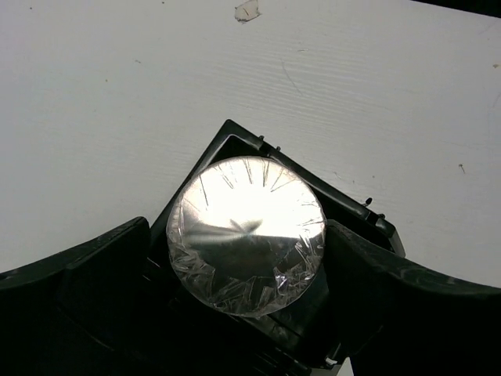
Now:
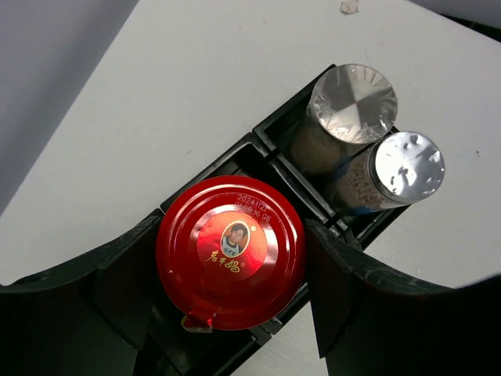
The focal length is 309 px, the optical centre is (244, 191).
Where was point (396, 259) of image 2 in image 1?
hidden
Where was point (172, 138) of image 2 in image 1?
hidden
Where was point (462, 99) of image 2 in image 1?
[422, 98]
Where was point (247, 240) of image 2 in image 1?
moved
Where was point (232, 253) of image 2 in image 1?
moved
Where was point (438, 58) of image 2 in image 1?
[379, 51]
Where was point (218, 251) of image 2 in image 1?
moved
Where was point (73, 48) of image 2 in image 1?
out of view
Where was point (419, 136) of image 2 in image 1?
hidden
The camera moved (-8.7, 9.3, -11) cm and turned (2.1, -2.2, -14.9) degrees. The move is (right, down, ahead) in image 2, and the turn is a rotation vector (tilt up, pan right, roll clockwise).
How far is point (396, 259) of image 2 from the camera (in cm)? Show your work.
In image 1: hidden, so can't triangulate
Depth ≈ 37.8 cm
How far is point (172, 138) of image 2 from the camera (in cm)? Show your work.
In image 1: hidden, so can't triangulate
Depth ≈ 39.6 cm
